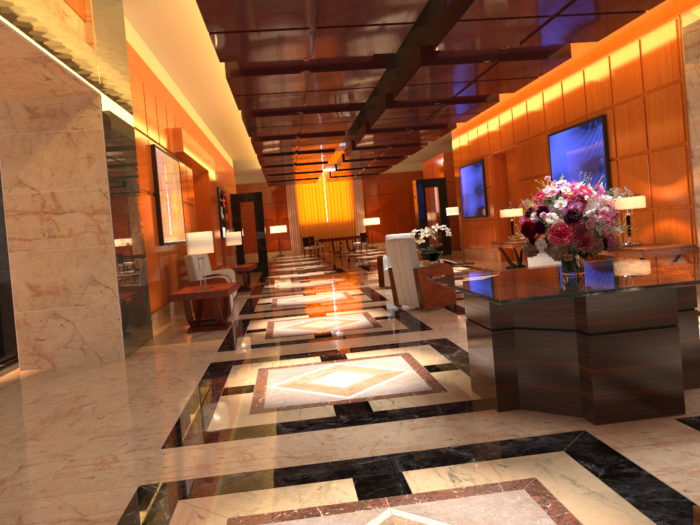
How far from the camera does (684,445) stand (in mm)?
2896

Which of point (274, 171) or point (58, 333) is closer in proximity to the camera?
point (58, 333)

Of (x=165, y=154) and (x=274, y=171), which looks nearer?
(x=165, y=154)

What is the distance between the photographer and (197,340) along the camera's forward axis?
278 inches

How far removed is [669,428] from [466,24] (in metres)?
4.88

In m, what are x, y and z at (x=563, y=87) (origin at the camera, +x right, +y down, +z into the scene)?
(3.79, -2.68, 10.74)

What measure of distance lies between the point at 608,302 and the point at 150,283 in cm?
610

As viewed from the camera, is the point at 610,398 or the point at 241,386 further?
the point at 241,386

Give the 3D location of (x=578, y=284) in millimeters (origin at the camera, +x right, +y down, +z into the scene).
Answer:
(1291, 258, 3419)

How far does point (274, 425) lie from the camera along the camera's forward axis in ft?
12.2

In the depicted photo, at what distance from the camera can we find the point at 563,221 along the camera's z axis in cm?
371

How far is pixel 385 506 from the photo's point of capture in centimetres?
253

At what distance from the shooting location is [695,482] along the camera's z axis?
2506 millimetres

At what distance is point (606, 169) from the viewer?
31.0 ft

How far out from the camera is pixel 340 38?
267 inches

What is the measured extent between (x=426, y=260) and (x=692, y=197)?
4.08m

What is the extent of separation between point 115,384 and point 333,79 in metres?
5.23

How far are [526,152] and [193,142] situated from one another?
6.79 meters

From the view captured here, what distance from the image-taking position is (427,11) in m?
8.69

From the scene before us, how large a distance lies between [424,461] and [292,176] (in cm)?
2091

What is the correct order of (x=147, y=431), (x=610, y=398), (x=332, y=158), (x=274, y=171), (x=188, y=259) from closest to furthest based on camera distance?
(x=610, y=398), (x=147, y=431), (x=188, y=259), (x=274, y=171), (x=332, y=158)

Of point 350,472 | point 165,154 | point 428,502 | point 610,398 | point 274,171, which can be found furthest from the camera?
point 274,171

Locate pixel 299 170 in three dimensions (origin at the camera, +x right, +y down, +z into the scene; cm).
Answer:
(-176, -237, 2123)
